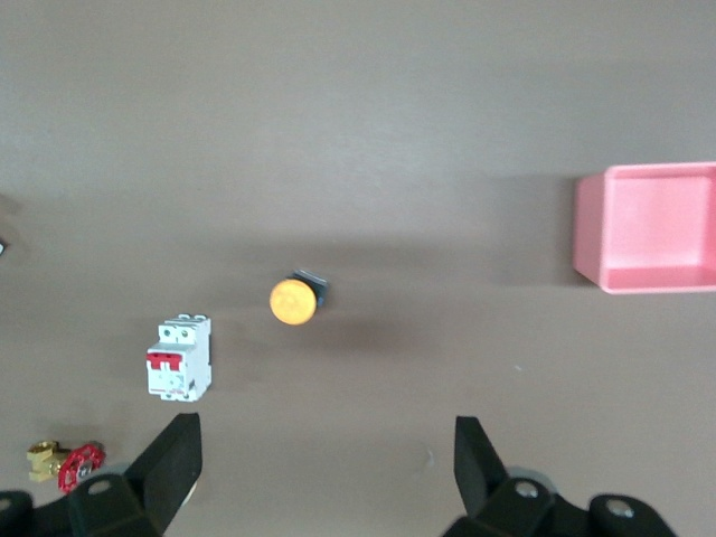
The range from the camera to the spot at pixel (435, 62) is 16 inches.
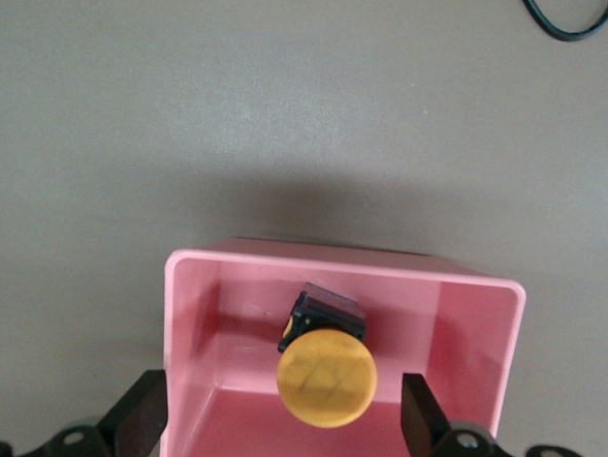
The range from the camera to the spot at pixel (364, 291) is 9 inches.
